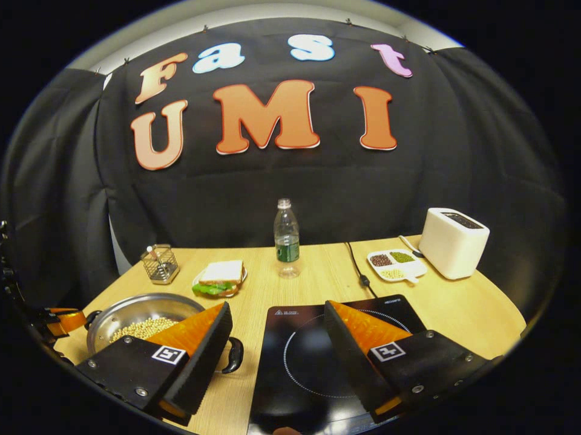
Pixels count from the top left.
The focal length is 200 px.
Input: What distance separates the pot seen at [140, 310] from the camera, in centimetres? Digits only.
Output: 29.7
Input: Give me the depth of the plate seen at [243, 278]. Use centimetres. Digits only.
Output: 48.8
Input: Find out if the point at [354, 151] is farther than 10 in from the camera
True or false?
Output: true
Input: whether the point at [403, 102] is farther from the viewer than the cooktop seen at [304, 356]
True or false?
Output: true
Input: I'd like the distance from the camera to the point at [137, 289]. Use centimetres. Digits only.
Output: 40.5
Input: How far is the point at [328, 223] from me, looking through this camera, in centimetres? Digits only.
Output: 72.4
